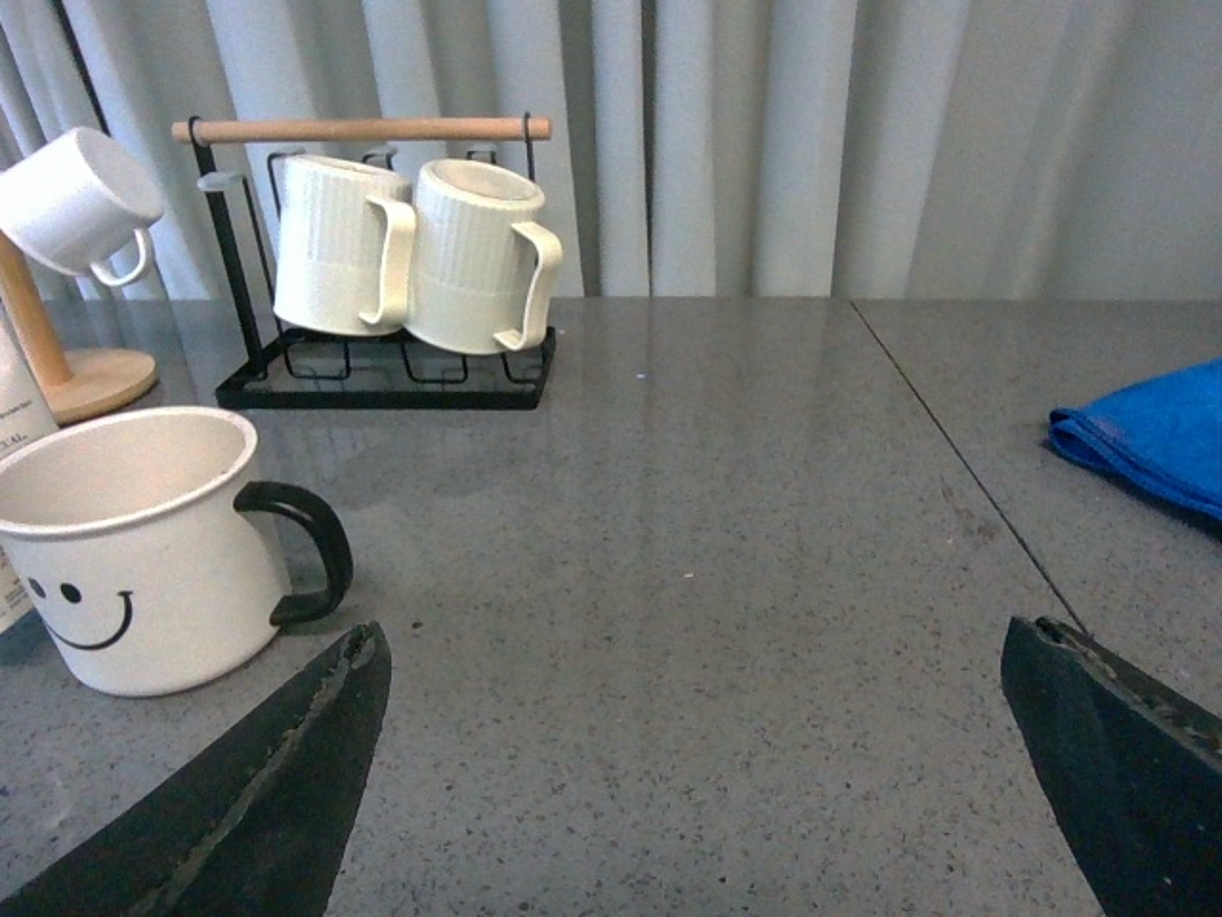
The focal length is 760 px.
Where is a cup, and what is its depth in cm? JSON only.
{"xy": [146, 545], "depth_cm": 26.0}
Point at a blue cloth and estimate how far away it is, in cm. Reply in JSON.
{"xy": [1144, 438], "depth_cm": 42.3}
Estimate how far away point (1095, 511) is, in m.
0.41
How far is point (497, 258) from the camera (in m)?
0.45
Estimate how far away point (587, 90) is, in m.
0.67
